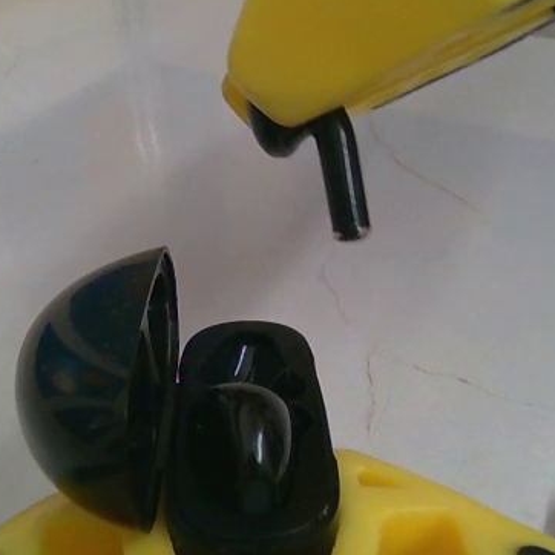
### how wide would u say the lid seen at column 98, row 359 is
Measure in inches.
0.8

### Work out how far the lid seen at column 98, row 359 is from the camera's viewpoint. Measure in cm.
6.6

